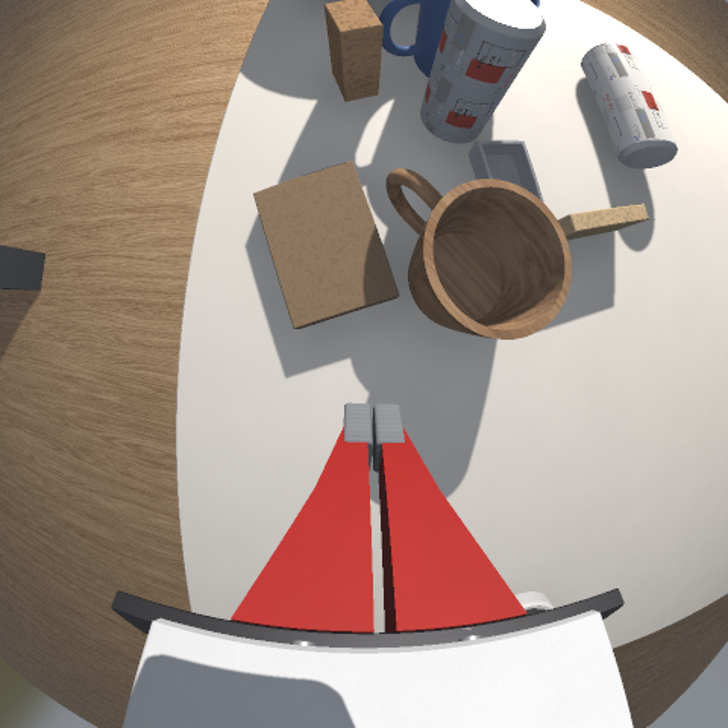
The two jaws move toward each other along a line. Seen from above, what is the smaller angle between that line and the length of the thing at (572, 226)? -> 19°
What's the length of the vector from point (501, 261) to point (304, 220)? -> 14.5 centimetres
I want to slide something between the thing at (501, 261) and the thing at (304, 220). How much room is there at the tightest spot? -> 1.0 centimetres
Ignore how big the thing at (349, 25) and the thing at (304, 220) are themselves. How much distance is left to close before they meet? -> 7.2 centimetres
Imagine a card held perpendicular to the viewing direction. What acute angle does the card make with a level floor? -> 6°
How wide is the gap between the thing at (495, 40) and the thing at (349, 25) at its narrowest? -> 3.7 centimetres
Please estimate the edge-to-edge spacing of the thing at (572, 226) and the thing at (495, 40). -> 9.0 centimetres
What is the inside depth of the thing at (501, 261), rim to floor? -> 8.1 centimetres
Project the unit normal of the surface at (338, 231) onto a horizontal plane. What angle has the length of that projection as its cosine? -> 90°
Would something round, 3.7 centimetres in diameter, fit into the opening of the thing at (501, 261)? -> yes
